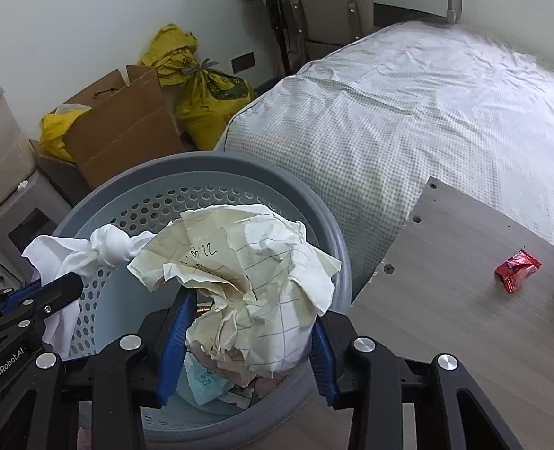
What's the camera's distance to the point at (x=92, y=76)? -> ~880 mm.
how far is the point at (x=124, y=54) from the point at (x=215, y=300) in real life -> ~1261 mm.
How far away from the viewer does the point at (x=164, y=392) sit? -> ~64 mm.
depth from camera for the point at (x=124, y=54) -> ~933 mm.
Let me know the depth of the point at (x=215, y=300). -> ~101 mm.
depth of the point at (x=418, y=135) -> ~445 mm.
